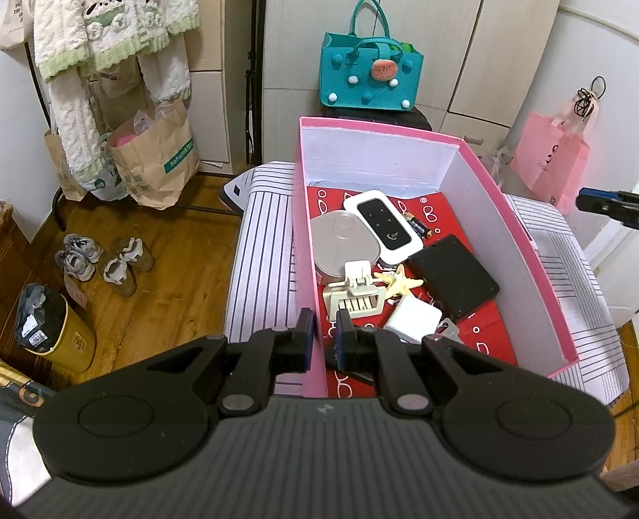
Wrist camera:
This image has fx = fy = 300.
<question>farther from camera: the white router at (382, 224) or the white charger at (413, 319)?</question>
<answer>The white router.</answer>
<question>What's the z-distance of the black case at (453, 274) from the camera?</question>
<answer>~27.7 cm.</answer>
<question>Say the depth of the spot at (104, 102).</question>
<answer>~90.8 cm.</answer>
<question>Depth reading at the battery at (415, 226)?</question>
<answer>~33.7 cm.</answer>
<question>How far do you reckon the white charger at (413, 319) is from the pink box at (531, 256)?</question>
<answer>~12.5 cm.</answer>
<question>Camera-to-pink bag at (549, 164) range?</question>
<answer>~76.3 cm.</answer>
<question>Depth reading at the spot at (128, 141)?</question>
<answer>~79.4 cm.</answer>
